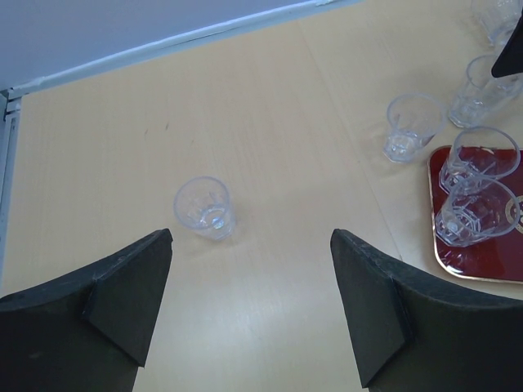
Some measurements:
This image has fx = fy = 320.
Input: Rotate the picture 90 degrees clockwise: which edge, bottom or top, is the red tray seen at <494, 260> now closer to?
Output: bottom
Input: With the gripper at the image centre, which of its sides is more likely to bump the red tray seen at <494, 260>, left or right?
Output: right
